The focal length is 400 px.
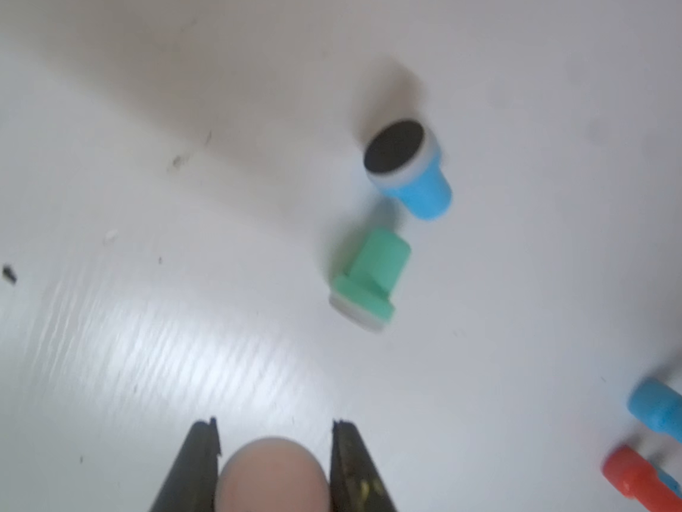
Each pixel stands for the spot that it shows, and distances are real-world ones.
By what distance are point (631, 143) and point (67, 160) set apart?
243 millimetres

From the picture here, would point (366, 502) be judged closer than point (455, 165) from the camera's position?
Yes

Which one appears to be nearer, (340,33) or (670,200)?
(340,33)

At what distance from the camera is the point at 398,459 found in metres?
0.236

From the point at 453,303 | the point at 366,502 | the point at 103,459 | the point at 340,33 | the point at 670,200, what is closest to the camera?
the point at 366,502

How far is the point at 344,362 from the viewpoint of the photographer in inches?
7.67

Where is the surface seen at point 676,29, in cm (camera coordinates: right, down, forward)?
(14.3, -9.4, 19.3)

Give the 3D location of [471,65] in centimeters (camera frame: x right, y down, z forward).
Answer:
(4.9, -7.0, 16.0)

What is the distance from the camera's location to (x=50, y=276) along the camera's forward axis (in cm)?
12.8

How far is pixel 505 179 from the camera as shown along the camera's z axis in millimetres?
189

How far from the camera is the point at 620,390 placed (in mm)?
289

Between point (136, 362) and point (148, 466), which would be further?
point (148, 466)

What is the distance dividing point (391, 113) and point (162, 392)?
14.2 cm

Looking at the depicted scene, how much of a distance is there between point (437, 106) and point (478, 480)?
216 millimetres

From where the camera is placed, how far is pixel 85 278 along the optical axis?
0.133 meters

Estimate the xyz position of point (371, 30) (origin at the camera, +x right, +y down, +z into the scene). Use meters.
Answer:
(0.010, -0.076, 0.140)

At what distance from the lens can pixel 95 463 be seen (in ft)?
0.540

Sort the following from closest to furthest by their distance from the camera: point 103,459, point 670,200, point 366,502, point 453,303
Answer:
point 366,502 → point 103,459 → point 453,303 → point 670,200

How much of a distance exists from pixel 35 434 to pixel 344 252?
143mm

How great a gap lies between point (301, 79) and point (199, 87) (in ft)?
0.118

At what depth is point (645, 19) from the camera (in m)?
0.185

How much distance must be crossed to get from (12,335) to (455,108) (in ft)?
0.615

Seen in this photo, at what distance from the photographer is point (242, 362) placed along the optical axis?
173mm
